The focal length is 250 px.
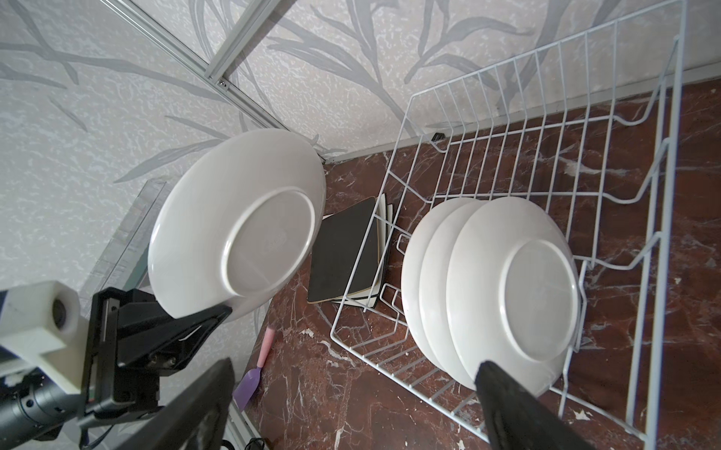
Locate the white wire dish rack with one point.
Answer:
(405, 385)

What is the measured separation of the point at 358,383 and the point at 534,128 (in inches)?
20.35

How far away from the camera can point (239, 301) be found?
24.7cm

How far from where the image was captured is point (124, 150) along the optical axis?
58.8 centimetres

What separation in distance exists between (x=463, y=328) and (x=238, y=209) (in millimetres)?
219

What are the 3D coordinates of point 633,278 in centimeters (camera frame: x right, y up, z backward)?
(32.0, -5.4, -28.6)

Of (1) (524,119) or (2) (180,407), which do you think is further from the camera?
(1) (524,119)

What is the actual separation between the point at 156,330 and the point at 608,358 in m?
0.448

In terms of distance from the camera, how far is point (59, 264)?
527 mm

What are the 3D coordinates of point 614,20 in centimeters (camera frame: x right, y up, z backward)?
(32.1, 23.5, -30.8)

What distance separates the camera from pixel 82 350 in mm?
196

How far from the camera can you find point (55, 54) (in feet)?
1.678

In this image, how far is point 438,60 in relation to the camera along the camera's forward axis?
45.3cm

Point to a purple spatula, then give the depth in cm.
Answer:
(250,386), 65.6 cm

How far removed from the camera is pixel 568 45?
36.3 centimetres

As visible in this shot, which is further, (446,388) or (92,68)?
(92,68)

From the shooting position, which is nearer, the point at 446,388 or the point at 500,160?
the point at 446,388

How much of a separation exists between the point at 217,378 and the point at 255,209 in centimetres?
14.5

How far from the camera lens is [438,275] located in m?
0.249
